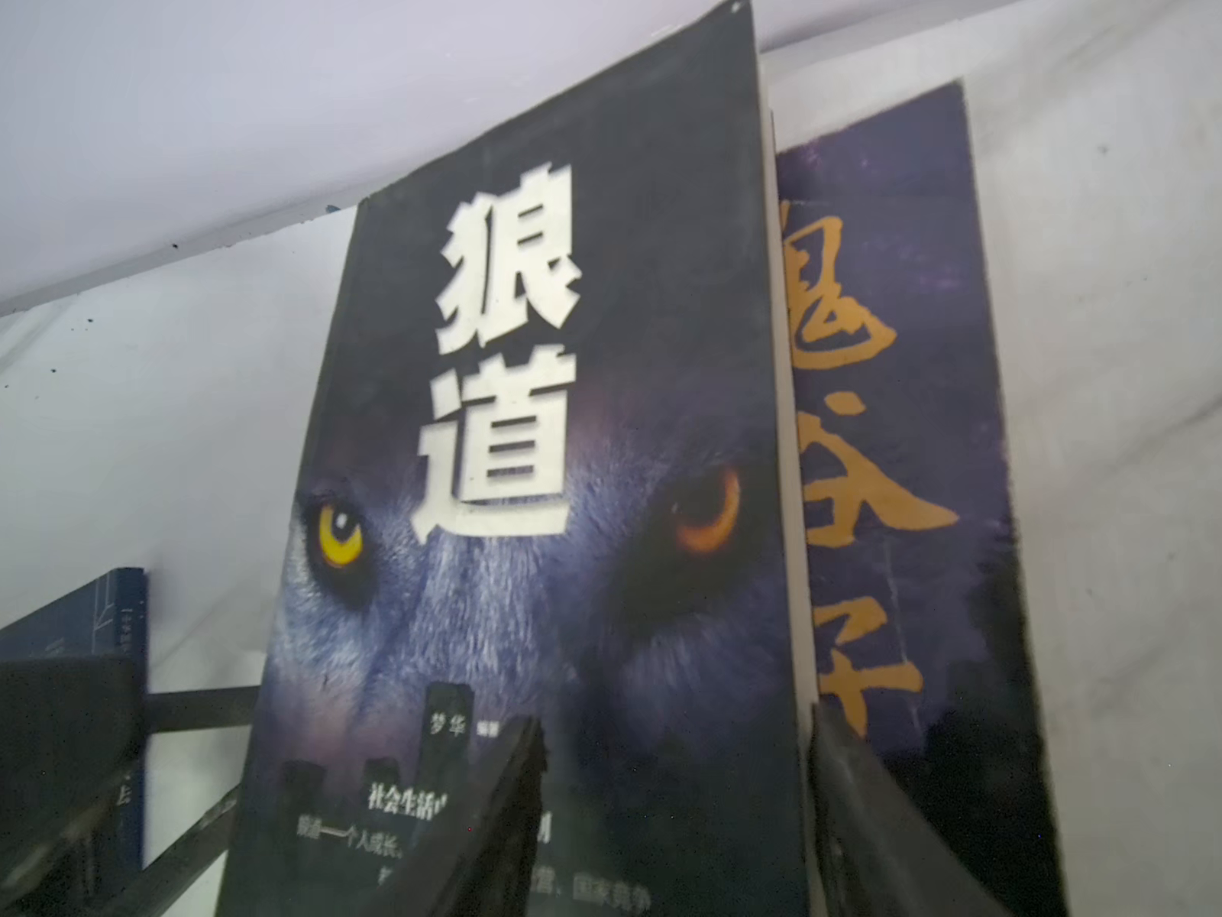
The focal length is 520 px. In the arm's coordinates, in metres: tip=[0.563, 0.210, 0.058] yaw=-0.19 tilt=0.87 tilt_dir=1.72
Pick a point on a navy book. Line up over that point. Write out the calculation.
Navy book: at (92, 622)
Where the gripper would land: (661, 738)
Offset right in the image ≈ -0.239 m
Offset up in the image ≈ 0.022 m
Image right, in the arm's axes = (cos(yaw), sin(yaw)) = (cos(-0.19), sin(-0.19)) = (0.982, -0.189)
Image up, in the arm's axes = (-sin(yaw), cos(yaw)) = (0.189, 0.982)
Move = offset right * image right + offset up * image up = -0.239 * (0.982, -0.189) + 0.022 * (0.189, 0.982) = (-0.231, 0.067) m
Target = tip + move = (0.563, 0.210) + (-0.231, 0.067) = (0.332, 0.277) m
Length of the move = sqrt((-0.231)^2 + 0.067^2) = 0.241 m
Lined up before moving (within 0.02 m)? 0.241 >= 0.02, so no
